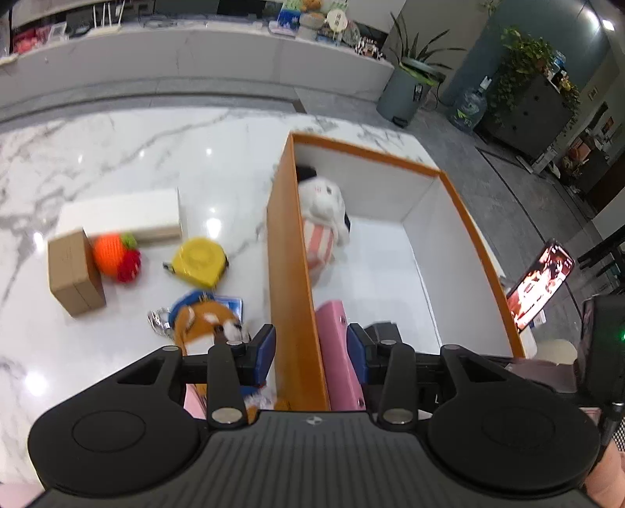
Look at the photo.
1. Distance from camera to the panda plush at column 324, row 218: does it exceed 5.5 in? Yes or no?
yes
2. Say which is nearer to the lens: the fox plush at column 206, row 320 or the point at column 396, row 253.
the fox plush at column 206, row 320
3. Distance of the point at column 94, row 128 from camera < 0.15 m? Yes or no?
no
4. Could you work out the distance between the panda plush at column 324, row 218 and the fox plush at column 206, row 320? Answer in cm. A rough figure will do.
16 cm
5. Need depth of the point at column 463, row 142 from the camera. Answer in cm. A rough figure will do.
198 cm
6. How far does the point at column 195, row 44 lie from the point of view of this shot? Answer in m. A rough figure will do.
1.13 m
